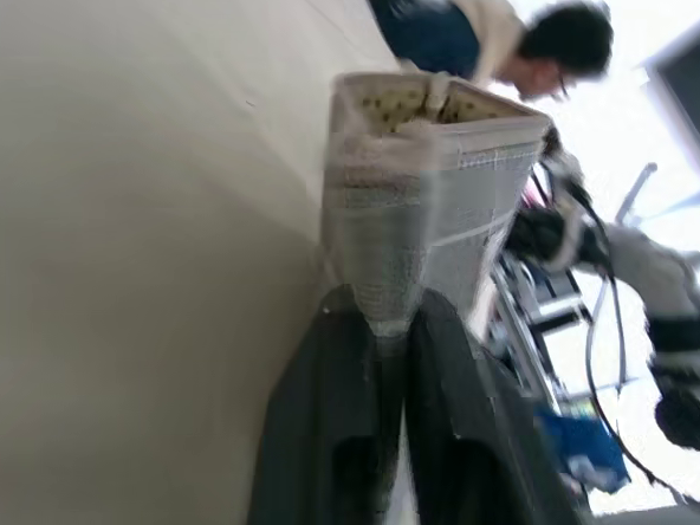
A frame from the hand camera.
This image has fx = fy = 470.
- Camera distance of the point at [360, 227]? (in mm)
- about 68 millimetres
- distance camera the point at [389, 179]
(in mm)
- about 65 millimetres
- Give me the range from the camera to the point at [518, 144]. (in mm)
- about 106 millimetres
